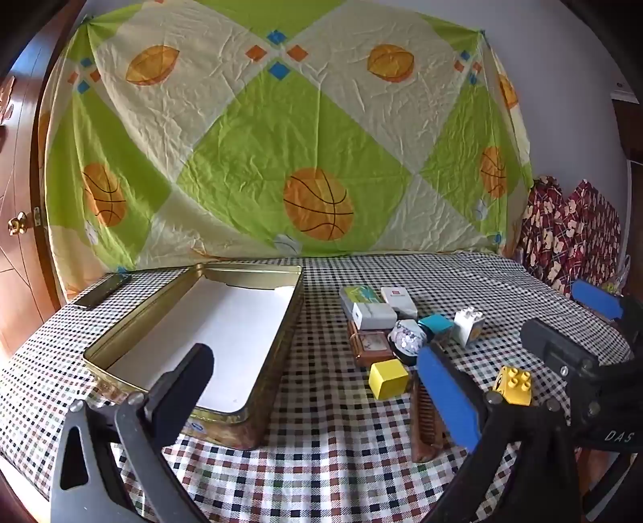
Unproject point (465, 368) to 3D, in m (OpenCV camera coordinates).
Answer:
(0.175, 0.108, 0.231)

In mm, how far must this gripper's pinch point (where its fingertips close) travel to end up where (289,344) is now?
149

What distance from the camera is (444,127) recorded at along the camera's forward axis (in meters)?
0.487

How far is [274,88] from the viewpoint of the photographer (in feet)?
1.308

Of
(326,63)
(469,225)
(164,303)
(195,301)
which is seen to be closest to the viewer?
(164,303)

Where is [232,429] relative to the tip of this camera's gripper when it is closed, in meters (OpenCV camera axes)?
(-0.056, 0.072, 0.009)

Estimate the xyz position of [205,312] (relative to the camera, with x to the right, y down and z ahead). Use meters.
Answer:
(-0.162, 0.056, 0.337)

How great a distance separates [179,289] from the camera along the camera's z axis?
1.160 feet

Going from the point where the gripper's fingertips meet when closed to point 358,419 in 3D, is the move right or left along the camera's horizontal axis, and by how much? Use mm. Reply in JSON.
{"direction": "right", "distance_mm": 39}

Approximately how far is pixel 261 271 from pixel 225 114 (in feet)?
1.096

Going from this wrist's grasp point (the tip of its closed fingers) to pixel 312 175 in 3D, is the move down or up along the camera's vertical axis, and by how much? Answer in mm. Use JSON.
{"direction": "up", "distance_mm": 243}

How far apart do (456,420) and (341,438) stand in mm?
130

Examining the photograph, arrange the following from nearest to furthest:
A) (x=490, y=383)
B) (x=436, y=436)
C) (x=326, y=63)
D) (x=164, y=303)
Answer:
(x=436, y=436), (x=490, y=383), (x=164, y=303), (x=326, y=63)

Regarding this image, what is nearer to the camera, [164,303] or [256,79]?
[164,303]

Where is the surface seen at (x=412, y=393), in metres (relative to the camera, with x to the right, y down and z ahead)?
(0.093, 0.112, 0.200)

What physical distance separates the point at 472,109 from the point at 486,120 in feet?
0.215

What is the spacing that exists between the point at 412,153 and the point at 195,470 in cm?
66.2

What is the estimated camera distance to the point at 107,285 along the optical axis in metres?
0.407

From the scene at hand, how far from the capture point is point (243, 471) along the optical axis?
0.134 metres

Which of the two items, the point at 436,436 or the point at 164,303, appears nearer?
the point at 436,436

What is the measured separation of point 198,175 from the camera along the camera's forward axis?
0.443 metres

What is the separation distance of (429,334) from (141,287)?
52.4 centimetres

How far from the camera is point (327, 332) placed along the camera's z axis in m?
0.313

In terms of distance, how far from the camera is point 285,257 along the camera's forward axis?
0.584 meters

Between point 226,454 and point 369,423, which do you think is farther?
point 369,423

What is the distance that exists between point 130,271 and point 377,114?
69.6cm

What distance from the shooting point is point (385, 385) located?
19.8 centimetres
